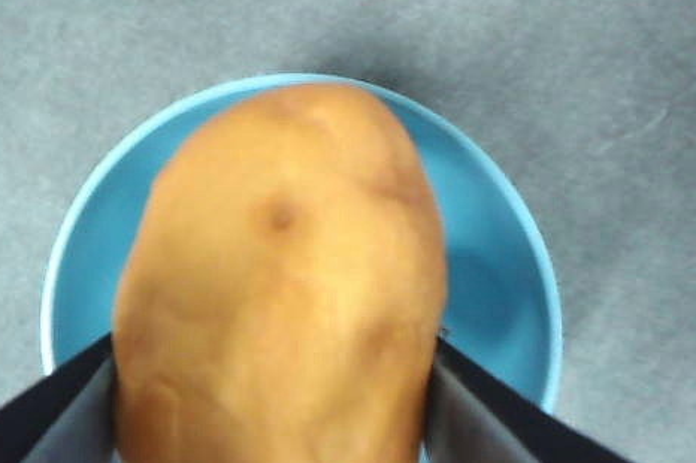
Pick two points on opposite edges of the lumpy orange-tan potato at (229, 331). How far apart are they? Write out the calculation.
Actual size ≈ 5.1 cm
Edges: (114, 331), (436, 331)
Apparent size = 436 − 114 = 322 px
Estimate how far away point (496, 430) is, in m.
0.089
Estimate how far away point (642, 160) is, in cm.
20.3
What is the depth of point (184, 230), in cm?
10.2
